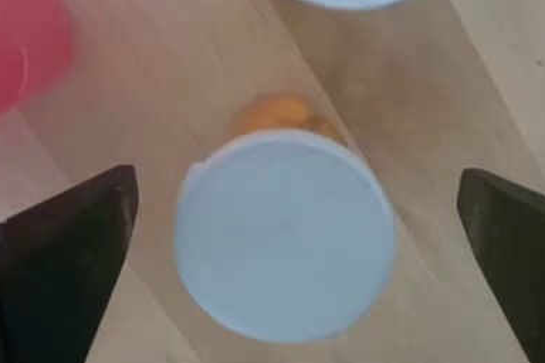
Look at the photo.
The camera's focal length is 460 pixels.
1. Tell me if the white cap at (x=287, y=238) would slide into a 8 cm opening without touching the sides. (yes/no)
yes
